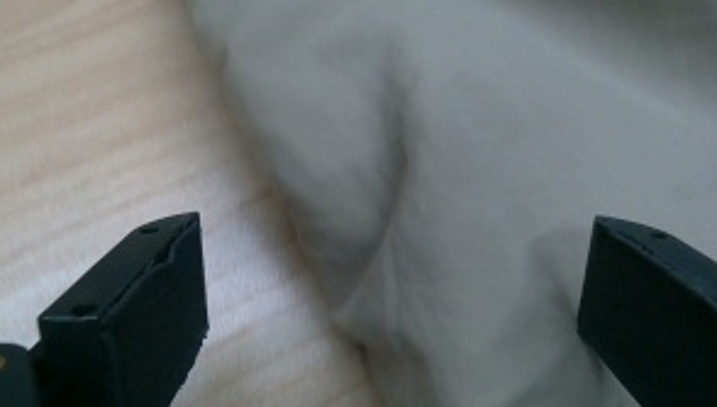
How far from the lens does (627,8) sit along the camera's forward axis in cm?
15.4

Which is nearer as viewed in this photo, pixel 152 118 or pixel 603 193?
pixel 603 193

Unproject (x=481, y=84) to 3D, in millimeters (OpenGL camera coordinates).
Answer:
(28, 28, -124)

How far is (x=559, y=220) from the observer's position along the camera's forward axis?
0.108m

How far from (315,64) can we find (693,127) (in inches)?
4.03

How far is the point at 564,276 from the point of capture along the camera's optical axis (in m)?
0.101

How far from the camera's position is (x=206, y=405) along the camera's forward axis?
109mm

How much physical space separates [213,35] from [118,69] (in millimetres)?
39

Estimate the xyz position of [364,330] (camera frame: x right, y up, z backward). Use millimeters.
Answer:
(1, -23, -97)

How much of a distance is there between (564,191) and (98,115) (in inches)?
4.69

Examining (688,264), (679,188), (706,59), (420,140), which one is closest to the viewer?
(688,264)

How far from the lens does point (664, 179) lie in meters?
0.129

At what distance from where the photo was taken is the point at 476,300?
94mm

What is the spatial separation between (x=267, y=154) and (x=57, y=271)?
57 mm

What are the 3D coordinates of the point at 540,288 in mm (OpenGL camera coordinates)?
(33, -16, -98)

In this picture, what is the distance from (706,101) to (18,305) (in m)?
0.183

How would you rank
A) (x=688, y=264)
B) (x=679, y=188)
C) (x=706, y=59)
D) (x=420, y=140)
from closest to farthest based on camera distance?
(x=688, y=264), (x=420, y=140), (x=679, y=188), (x=706, y=59)

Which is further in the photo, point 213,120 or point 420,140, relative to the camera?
point 213,120

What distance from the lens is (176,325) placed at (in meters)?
0.080

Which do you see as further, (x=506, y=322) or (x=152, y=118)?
(x=152, y=118)

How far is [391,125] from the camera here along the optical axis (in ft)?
0.362

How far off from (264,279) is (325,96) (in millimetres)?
45

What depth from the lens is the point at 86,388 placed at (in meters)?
0.063
